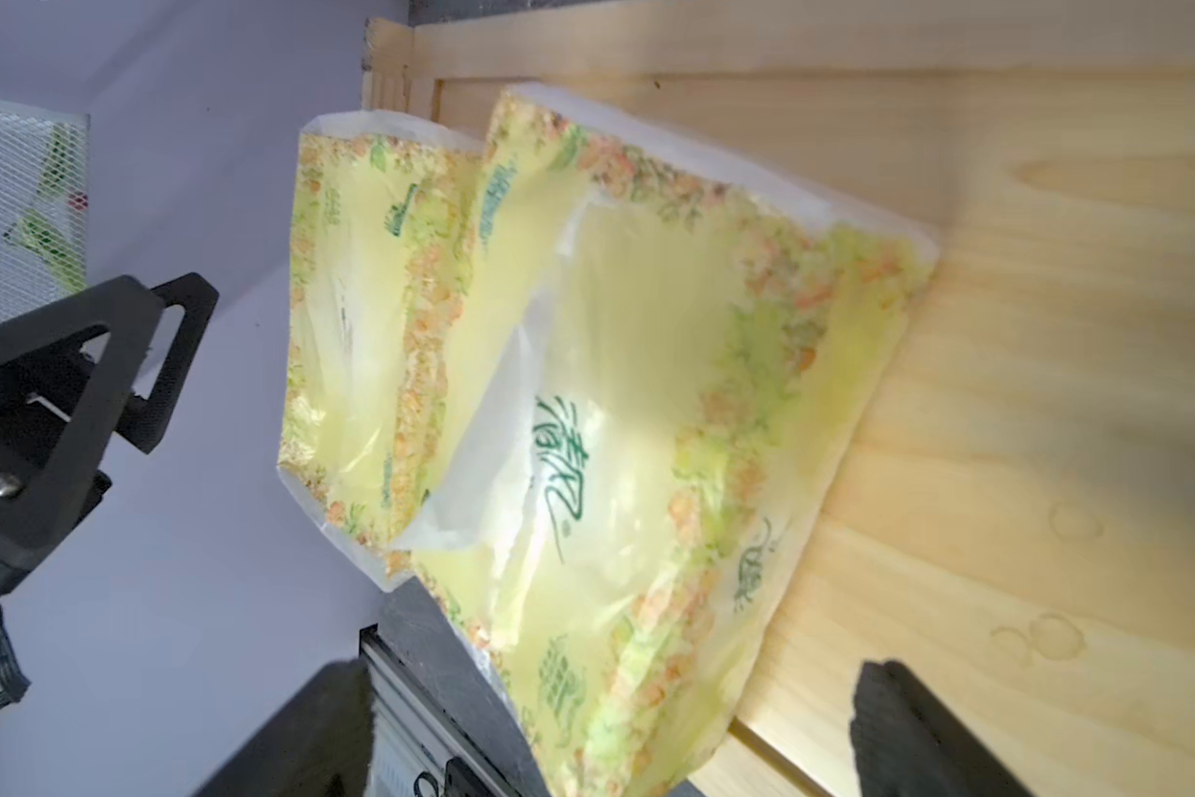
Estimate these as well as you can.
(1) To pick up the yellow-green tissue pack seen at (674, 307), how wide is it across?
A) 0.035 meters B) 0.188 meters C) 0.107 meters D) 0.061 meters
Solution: C
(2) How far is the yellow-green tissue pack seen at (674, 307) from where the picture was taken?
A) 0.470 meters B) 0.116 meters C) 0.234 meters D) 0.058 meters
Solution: B
